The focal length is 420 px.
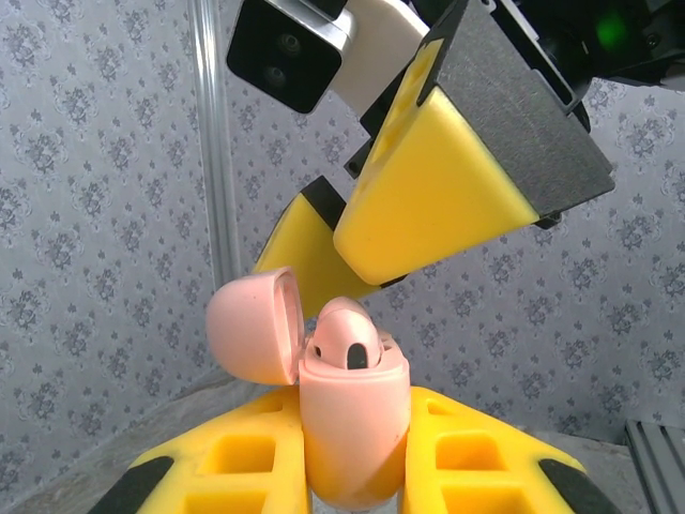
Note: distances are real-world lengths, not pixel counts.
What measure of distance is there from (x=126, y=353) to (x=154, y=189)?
0.279 m

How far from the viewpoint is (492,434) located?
2.82 inches

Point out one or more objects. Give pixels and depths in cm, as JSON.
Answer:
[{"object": "wall", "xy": [106, 214], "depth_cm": 63.5}, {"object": "pink case", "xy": [353, 407], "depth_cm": 6.9}]

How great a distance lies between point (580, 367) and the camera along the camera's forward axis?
26.00 inches

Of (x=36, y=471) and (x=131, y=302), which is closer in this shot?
(x=36, y=471)

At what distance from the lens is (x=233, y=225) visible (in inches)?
34.17

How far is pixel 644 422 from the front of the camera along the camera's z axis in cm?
63.8

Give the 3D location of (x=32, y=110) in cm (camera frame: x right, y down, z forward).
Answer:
(-39.3, -18.7, 53.0)

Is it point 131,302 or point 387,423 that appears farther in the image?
point 131,302

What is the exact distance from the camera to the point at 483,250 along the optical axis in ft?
2.266

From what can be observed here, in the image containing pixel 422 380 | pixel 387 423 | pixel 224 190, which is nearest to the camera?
pixel 387 423

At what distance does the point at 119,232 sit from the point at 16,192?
0.512ft

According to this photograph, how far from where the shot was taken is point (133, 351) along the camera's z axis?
0.699 meters

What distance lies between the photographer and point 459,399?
75.6 cm

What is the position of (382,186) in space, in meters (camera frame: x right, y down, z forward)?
(0.008, -0.014, 0.084)

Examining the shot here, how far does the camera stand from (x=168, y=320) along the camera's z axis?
2.516ft

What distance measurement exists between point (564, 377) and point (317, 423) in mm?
723

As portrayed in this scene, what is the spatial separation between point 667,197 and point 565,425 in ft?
1.260
